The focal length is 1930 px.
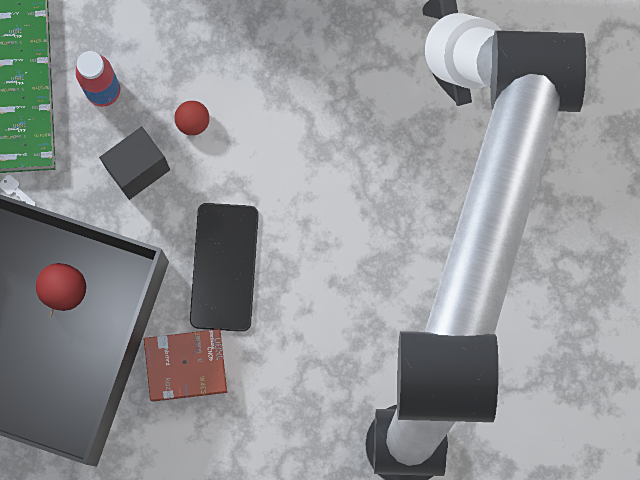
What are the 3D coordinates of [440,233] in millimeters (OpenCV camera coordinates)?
(146, -8, 2337)

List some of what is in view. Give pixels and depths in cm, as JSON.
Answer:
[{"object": "bottle", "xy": [97, 79], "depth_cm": 224.3}, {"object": "key", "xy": [14, 188], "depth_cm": 233.9}]

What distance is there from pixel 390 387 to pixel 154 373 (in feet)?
0.927

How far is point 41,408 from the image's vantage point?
2.303 metres

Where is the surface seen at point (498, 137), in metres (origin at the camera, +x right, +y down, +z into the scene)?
(0.158, -0.091, 1.707)

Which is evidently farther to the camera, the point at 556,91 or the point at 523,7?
the point at 523,7

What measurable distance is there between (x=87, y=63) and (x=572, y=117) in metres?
0.595

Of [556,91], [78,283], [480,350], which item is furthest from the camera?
[78,283]

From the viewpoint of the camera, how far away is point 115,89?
231.9 centimetres

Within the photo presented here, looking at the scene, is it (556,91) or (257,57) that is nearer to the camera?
(556,91)

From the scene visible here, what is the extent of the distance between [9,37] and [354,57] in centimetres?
42.1

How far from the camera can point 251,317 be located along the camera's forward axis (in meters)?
2.315

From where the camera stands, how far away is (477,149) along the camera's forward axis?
235.1 cm

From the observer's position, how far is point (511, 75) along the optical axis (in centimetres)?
173.8

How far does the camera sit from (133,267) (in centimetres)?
232.7

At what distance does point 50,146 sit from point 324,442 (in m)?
0.484

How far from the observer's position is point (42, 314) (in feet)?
7.607

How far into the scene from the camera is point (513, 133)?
67.10 inches
